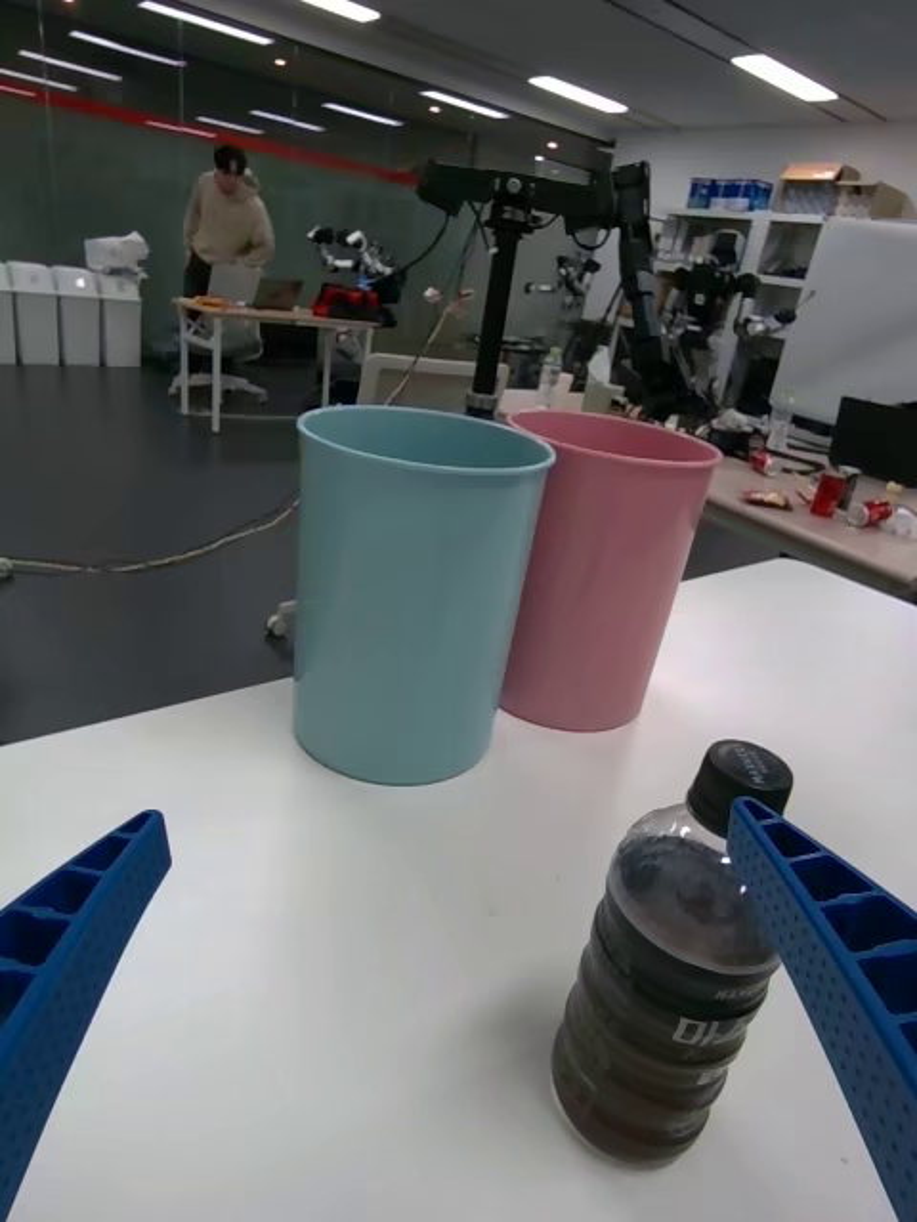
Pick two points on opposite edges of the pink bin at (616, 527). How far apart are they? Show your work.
Physical size ≈ 26.1 cm
Edge pixels: (605, 727), (615, 418)
Size in pixels = √((615 - 605)² + (727 - 418)²) = 309 px
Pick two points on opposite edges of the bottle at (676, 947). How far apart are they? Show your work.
Physical size ≈ 6.4 cm
Edge pixels: (594, 922), (769, 977)
Size in pixels = √((769 - 594)² + (977 - 922)²) = 183 px
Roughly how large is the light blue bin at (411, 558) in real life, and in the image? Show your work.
Physical size ≈ 26.5 cm
Edge pixels: (420, 782), (426, 412)
Size in pixels = √((426 - 420)² + (782 - 412)²) = 370 px
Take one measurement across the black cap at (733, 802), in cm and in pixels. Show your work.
Physical size ≈ 3.5 cm
Edge pixels: (718, 835), (761, 748)
Size in pixels = √((761 - 718)² + (835 - 748)²) = 97 px
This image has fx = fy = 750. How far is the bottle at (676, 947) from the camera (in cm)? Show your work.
Distance = focal length × physical size / size in pixels = 750 × 6.4 / 183 = 26.2 cm
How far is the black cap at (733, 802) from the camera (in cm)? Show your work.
Distance = focal length × physical size / size in pixels = 750 × 3.5 / 97 = 27.1 cm
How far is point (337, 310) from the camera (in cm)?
492.8
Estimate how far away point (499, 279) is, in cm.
99.6
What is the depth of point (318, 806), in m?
0.478
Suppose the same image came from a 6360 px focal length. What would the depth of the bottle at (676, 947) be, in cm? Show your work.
Distance = focal length × physical size / size in pixels = 6360 × 6.4 / 183 = 222.4 cm
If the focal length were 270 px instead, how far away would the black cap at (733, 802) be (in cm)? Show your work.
Distance = focal length × physical size / size in pixels = 270 × 3.5 / 97 = 9.7 cm
